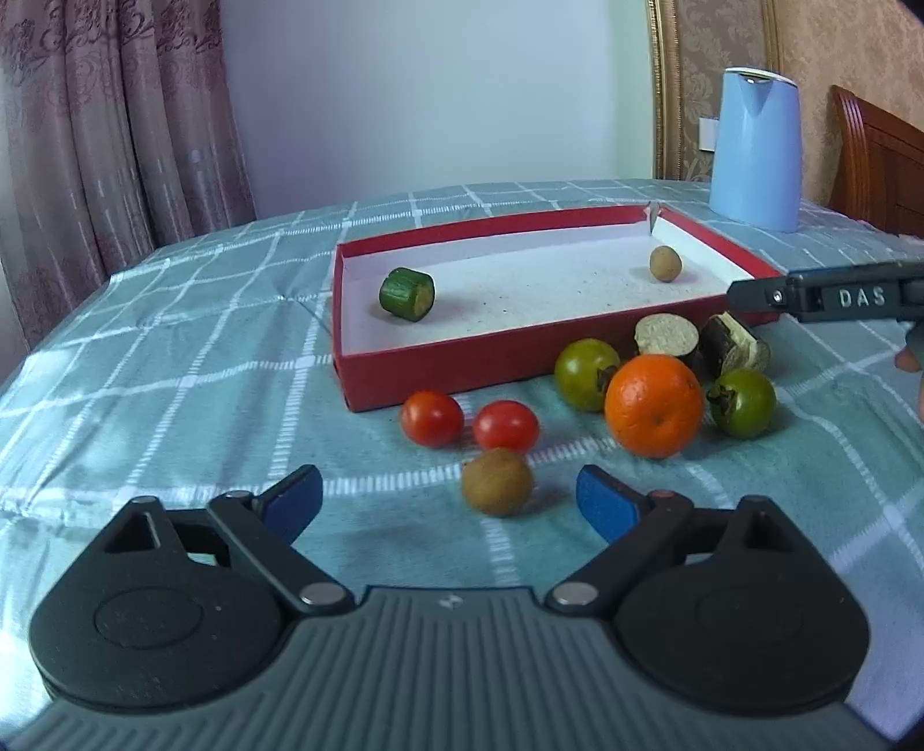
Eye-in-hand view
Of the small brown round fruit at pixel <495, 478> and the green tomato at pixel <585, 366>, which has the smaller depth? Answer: I'd say the small brown round fruit.
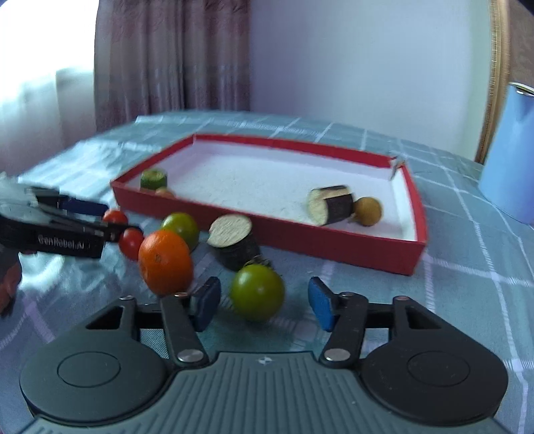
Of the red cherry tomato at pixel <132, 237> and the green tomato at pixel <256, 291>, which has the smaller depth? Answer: I'd say the green tomato.
